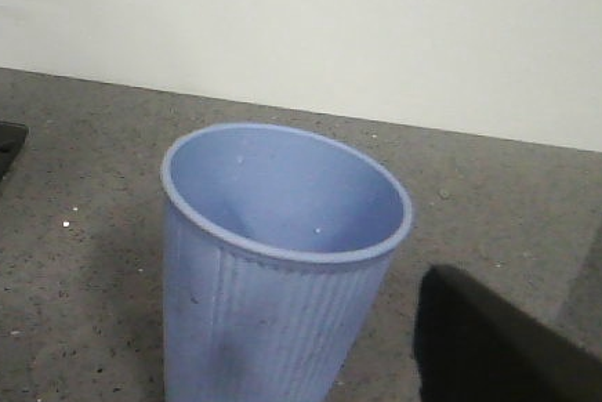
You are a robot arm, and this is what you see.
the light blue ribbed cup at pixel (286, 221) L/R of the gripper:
Right
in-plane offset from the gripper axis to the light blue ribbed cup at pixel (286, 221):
3.3cm right / 5.4cm down
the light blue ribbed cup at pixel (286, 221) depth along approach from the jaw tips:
13.8cm
